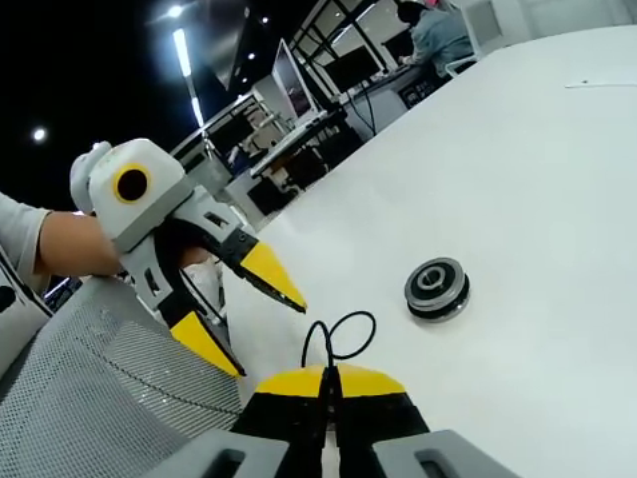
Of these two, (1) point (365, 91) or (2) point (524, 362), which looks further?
(1) point (365, 91)

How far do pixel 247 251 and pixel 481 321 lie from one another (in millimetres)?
148

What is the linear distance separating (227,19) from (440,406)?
2.729 feet

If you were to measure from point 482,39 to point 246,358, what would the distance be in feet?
6.42

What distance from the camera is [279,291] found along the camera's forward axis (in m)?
0.16

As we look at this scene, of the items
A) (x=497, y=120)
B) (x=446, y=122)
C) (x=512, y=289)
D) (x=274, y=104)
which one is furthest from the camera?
(x=274, y=104)

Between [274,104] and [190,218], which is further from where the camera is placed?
[274,104]

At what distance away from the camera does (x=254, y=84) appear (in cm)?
483.9

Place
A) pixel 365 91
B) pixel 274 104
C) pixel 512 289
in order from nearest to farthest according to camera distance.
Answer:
1. pixel 512 289
2. pixel 365 91
3. pixel 274 104

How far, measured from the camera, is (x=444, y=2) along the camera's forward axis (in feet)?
4.96

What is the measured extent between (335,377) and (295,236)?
353mm

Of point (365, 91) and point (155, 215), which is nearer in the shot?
point (155, 215)

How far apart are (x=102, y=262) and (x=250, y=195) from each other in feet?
11.87

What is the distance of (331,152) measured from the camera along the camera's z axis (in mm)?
2573

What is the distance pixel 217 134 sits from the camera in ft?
10.42

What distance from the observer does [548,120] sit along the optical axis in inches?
9.25

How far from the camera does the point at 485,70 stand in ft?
1.90

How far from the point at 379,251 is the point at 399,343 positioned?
0.12m

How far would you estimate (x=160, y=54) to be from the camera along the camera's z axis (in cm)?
245.4

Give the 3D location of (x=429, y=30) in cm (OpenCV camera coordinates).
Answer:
(75.2, -141.9, 143.3)

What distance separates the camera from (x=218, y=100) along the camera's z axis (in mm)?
4531

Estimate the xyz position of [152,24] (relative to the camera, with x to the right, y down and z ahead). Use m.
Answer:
(-1.717, -2.181, 1.898)

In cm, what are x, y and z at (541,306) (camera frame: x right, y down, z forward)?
(12.4, 3.9, 11.9)
